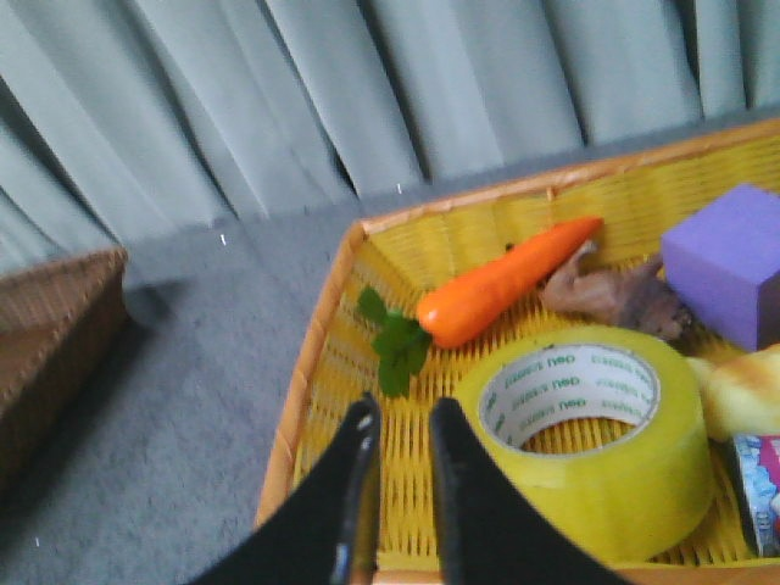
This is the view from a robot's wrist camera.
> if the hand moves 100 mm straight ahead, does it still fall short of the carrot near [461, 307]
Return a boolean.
True
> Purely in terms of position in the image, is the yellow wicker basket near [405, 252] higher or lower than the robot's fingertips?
Higher
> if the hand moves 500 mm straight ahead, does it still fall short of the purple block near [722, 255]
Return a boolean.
False
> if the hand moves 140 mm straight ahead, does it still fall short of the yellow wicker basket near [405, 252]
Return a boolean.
True
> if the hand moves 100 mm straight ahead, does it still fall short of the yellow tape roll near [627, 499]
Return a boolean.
False
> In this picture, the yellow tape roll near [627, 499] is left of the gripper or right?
Right
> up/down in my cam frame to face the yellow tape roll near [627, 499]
Down
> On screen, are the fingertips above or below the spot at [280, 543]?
Above
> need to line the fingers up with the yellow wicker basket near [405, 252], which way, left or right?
Right
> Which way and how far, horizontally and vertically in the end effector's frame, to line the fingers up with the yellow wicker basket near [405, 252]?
Right 12 mm and down 70 mm
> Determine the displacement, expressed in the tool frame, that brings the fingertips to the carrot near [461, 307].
Right 45 mm, down 79 mm and forward 250 mm
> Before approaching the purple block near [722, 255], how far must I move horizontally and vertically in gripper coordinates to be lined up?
Right 169 mm and down 25 mm
